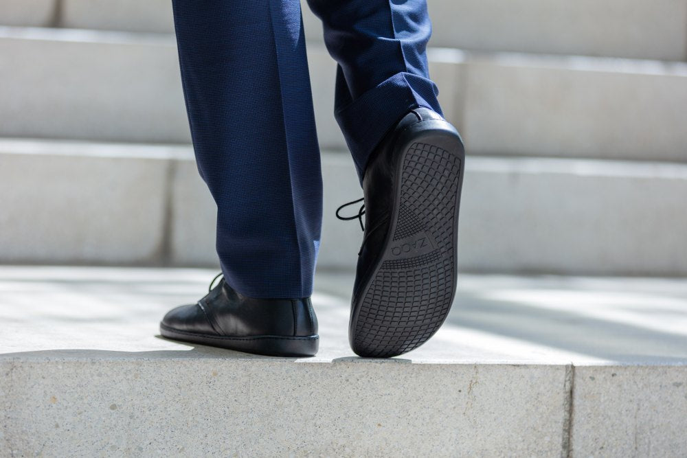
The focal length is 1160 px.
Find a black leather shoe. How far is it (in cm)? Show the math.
Position in the image: (407, 237)
Edges: (389, 355), (428, 110)
Size in the image = √((428 − 389)² + (355 − 110)²) = 248 px
True size ≈ 27.0 cm
Depth = focal length × true size / size in the image = 1160 × 27.0 / 248 = 126.3 cm
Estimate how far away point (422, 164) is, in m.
1.246
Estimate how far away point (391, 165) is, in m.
1.255
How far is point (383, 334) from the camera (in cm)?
129.0
